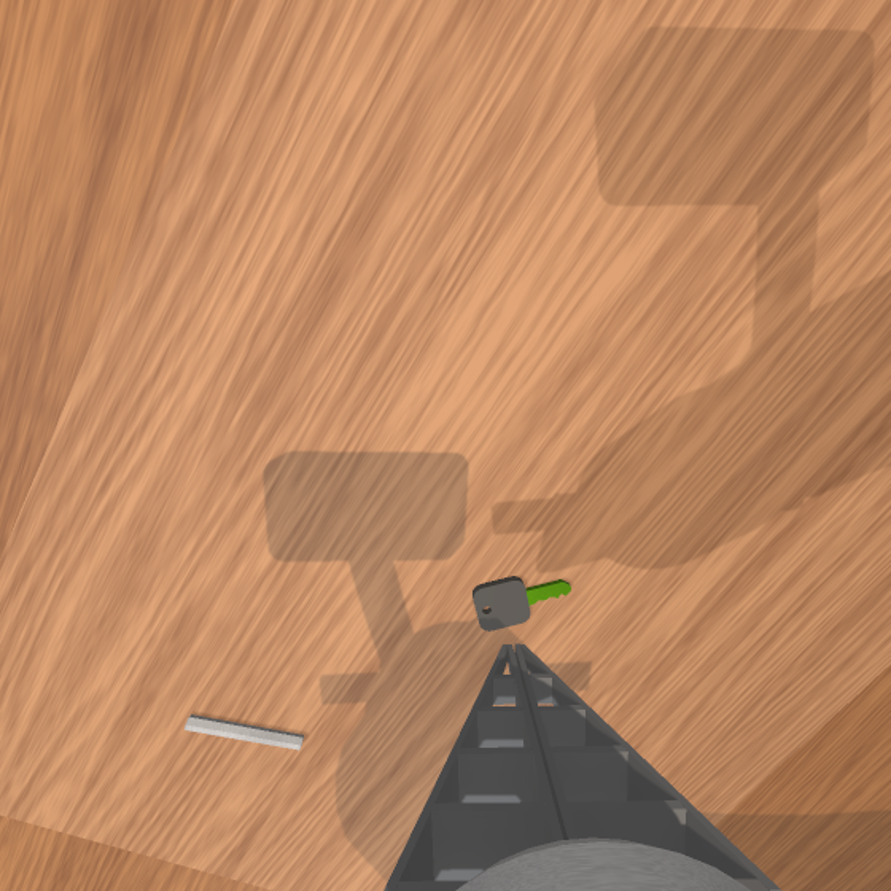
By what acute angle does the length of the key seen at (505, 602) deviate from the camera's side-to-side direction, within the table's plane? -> about 13 degrees
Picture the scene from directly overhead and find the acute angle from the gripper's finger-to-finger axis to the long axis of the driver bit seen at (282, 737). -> about 22 degrees
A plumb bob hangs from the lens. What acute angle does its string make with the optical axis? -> about 19 degrees
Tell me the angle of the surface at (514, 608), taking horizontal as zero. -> about 0 degrees
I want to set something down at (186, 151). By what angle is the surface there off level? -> about 0 degrees
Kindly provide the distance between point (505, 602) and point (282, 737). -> about 12.5 cm
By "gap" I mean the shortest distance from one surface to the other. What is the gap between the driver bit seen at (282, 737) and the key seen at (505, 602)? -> about 10.3 cm
